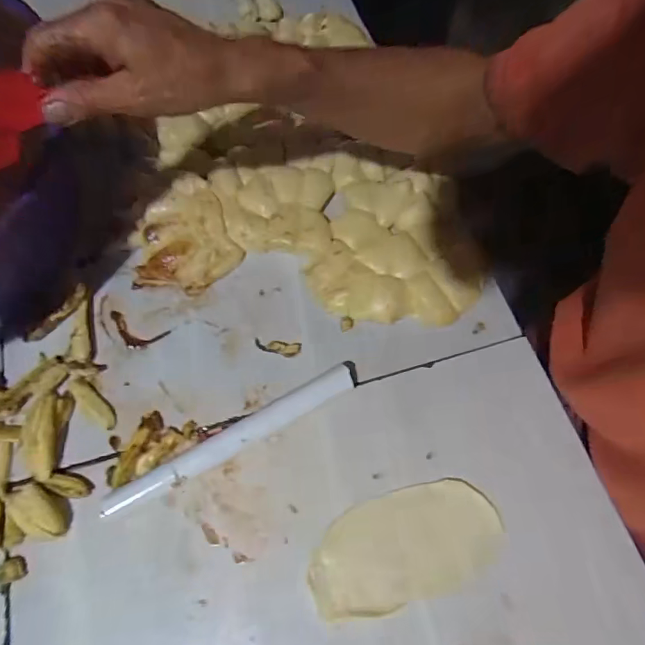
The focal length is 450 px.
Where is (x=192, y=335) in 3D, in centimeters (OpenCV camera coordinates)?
(-13.1, 1.3, 45.0)

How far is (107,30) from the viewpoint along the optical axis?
0.851 ft

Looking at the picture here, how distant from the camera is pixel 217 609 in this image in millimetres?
353

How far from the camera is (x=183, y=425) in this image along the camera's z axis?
0.409 meters

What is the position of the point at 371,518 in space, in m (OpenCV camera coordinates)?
(0.041, 0.166, 0.378)

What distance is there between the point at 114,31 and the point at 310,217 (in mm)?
249

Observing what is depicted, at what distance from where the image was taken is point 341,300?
445 millimetres

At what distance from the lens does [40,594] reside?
1.166 ft

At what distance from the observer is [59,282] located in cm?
47.1

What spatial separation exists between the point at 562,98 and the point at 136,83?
0.940 feet

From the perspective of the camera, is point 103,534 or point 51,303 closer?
point 103,534

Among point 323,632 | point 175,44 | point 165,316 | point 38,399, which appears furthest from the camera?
point 165,316

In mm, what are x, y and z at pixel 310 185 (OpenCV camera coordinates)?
(-13, -153, 500)

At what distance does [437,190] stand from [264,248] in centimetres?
20.3

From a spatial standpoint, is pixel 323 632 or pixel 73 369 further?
pixel 73 369

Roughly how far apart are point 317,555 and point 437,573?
98mm

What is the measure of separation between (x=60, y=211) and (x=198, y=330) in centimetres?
18.6

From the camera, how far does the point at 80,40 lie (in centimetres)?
26.0

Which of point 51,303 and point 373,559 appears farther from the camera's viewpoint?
point 51,303

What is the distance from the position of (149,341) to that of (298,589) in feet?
0.857

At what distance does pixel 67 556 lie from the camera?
1.206ft

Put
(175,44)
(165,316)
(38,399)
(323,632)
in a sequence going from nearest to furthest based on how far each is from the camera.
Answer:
(175,44)
(323,632)
(38,399)
(165,316)

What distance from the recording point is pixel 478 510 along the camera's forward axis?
380 mm
